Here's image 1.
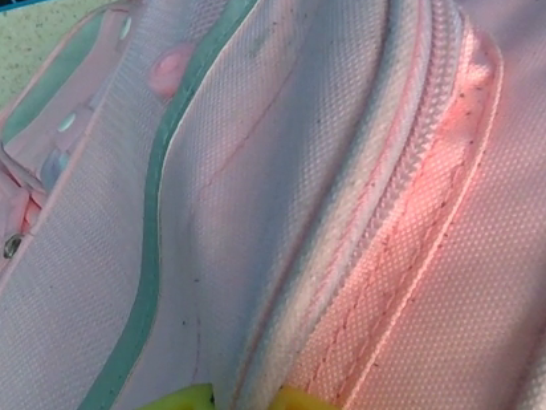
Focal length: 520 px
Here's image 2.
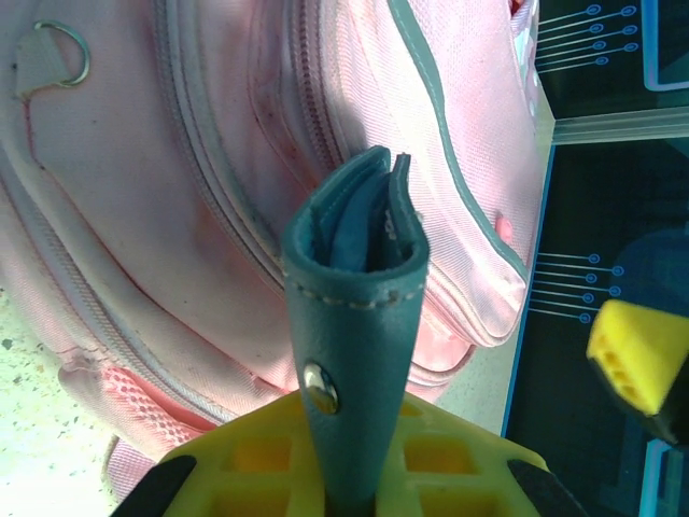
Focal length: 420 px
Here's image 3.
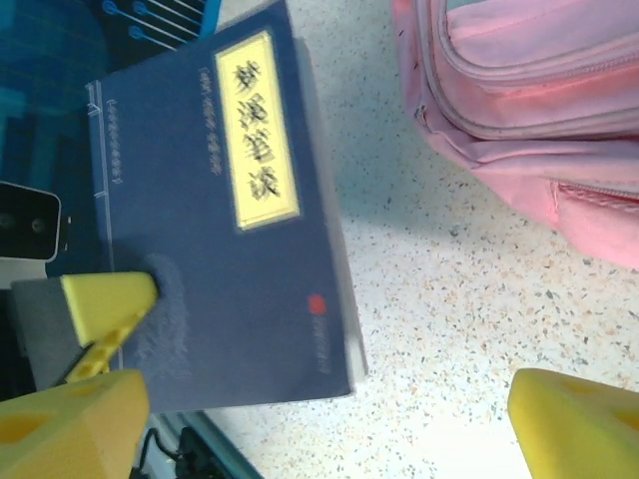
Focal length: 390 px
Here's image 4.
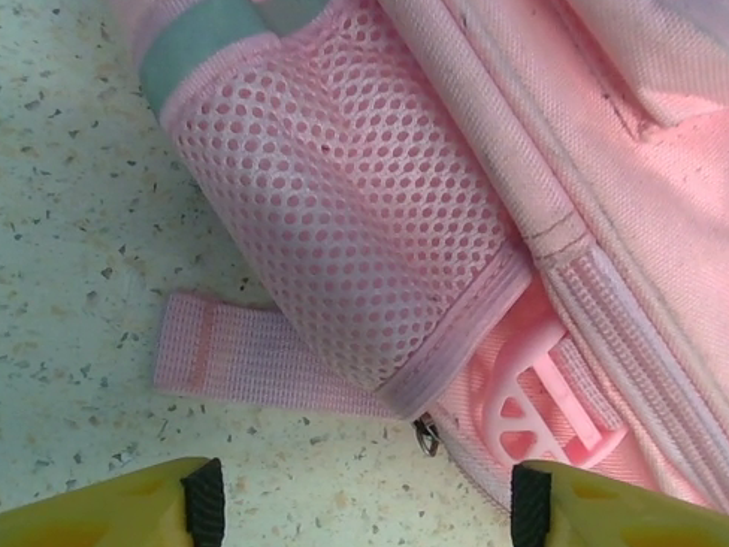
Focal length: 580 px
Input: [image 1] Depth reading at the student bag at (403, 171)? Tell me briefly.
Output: I'd say 85 millimetres.
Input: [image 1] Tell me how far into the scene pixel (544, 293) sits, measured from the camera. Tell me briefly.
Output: Estimated at 88 millimetres.
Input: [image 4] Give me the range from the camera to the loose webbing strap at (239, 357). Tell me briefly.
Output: Depth: 155 millimetres.
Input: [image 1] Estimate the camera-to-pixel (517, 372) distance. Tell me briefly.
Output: 86 millimetres from the camera.
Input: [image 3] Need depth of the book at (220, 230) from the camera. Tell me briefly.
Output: Looks like 182 millimetres.
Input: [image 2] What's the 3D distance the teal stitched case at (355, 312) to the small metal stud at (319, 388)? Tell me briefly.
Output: Somewhere around 13 millimetres.
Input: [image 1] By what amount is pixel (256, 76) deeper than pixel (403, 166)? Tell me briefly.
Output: Pixel (256, 76) is 23 millimetres farther back.
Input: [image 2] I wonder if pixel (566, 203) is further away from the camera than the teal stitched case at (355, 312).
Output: yep
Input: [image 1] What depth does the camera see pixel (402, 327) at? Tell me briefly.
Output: Maybe 91 millimetres.
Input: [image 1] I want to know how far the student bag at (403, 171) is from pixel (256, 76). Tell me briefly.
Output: 40 millimetres or so.
